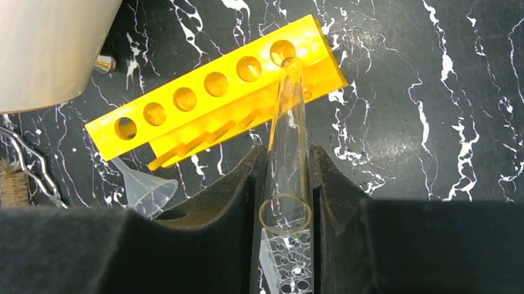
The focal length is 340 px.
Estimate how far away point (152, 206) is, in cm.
41.2
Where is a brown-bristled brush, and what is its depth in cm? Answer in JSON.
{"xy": [10, 175], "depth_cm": 39.8}
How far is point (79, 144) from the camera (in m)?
0.40
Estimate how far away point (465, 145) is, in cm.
37.4
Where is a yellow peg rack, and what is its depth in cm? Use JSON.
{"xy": [216, 101], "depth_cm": 28.8}
